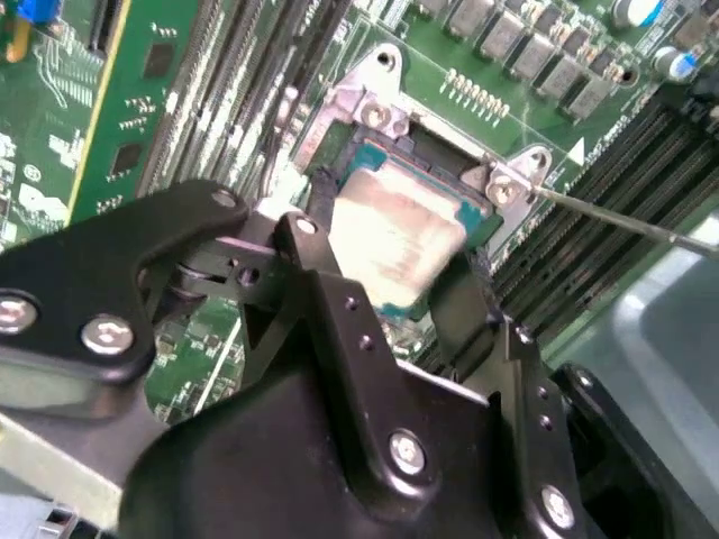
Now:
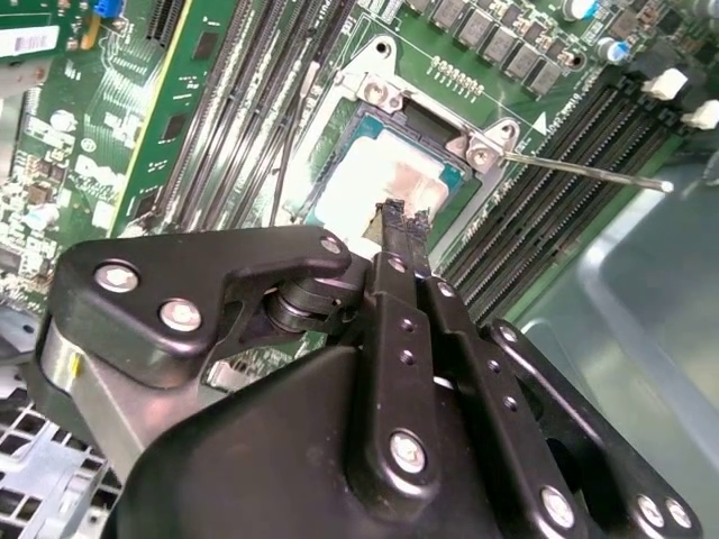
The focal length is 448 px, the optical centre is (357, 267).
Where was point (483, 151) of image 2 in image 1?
[507, 185]
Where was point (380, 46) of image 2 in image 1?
[382, 57]
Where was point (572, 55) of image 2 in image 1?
[622, 69]
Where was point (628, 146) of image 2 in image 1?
[684, 179]
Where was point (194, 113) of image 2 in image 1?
[155, 138]
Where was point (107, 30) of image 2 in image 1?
[43, 37]
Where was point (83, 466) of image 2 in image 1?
[48, 521]
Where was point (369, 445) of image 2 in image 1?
on the gripper
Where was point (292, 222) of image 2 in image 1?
hidden
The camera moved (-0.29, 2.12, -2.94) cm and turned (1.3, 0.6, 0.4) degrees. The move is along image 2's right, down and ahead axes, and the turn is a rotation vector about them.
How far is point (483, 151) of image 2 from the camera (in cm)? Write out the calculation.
Same point in image 1: (507, 185)
Lens distortion: small
Corrected for the turn = (507, 185) rotated by (-1.3, -0.6, -0.4) degrees = (501, 195)
Shift in y = 195 - 151 = 44 px
Pixels from centre = 195 - 267 = -72 px
Depth = (focal length * move down - pixels from centre * move ahead) / shift = (448 * 2.12 - (-72) * (-2.94)) / 44 = (949.76 - 211.68) / 44 = 738.08 / 44 = 16.8 cm
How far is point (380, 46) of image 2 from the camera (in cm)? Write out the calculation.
Same point in image 1: (382, 57)
Lens distortion: small
Corrected for the turn = (382, 57) rotated by (-1.3, -0.6, -0.4) degrees = (376, 69)
Shift in y = 69 - 46 = 23 px
Pixels from centre = 69 - 267 = -198 px
Depth = (focal length * move down - pixels from centre * move ahead) / shift = (448 * 2.12 - (-198) * (-2.94)) / 23 = (949.76 - 582.12) / 23 = 367.64 / 23 = 16.0 cm
